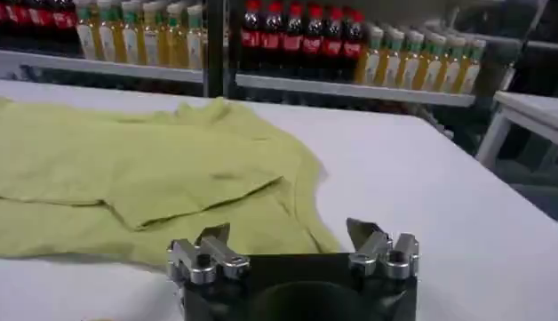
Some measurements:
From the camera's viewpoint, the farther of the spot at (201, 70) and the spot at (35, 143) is the spot at (201, 70).
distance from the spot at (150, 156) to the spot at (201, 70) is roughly 0.75 meters
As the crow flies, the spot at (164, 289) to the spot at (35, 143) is 0.30 meters.
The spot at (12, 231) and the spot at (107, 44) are 0.98 meters apart.
